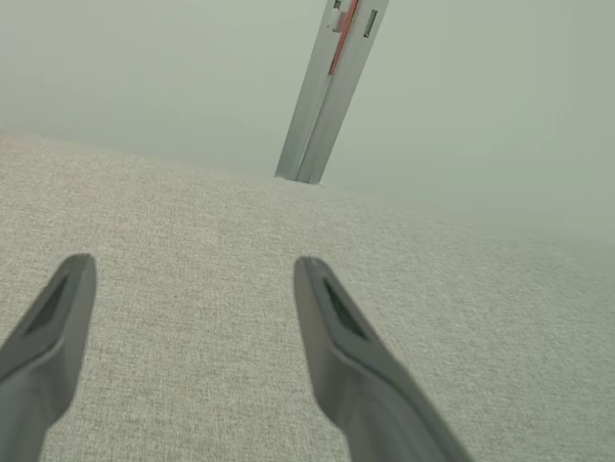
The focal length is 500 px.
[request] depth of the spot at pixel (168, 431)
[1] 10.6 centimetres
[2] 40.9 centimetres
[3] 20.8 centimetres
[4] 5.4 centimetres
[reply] [3] 20.8 centimetres
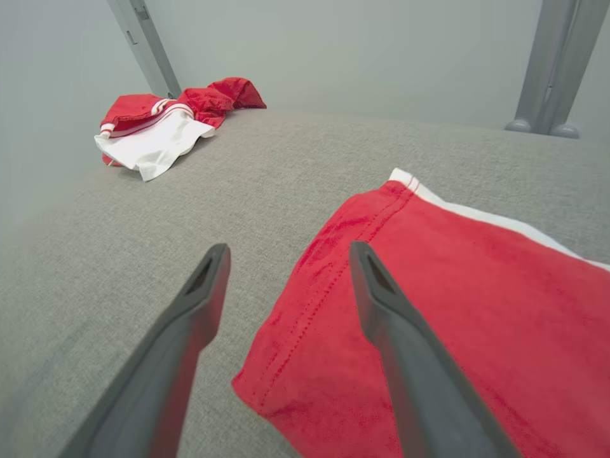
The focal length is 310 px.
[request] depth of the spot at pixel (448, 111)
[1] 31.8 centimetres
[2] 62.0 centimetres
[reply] [2] 62.0 centimetres
